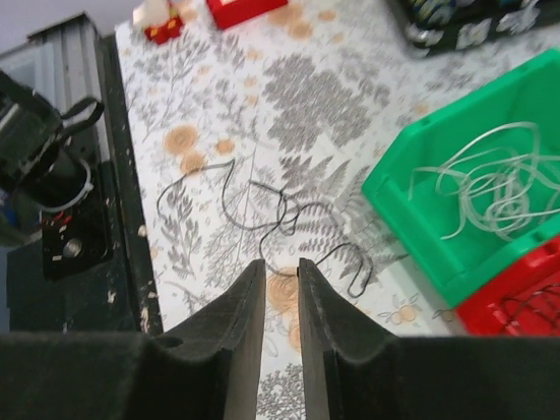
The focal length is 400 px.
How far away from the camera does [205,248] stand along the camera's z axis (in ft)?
1.225

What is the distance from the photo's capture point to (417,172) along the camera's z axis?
33.4cm

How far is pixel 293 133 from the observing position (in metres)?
0.418

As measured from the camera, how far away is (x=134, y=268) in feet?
1.284

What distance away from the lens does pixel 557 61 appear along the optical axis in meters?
0.301

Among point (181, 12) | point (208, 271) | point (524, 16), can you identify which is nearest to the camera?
point (208, 271)

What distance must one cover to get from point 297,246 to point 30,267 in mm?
273

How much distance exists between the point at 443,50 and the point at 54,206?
445 millimetres

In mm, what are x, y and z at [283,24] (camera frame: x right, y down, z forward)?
(4, -233, 506)

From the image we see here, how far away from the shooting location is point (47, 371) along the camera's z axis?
0.032 m

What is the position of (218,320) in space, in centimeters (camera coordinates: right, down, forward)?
(-1.4, 2.4, 8.7)

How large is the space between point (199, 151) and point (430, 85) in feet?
0.825

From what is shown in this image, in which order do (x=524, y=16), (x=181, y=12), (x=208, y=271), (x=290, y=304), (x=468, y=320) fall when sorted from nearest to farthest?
(x=468, y=320)
(x=290, y=304)
(x=208, y=271)
(x=524, y=16)
(x=181, y=12)

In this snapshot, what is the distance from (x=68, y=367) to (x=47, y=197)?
1.397 ft

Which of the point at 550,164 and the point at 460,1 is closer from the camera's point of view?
the point at 550,164

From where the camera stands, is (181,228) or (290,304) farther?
(181,228)

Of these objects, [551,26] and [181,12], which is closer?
[551,26]

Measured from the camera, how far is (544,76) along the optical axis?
12.20 inches

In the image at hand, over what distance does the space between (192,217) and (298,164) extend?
11.6cm

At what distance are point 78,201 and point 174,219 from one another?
0.110 metres

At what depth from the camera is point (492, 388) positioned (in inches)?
1.22

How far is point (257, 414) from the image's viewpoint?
0.295 metres

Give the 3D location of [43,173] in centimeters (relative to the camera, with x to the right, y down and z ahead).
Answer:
(-22.2, -3.4, 37.5)
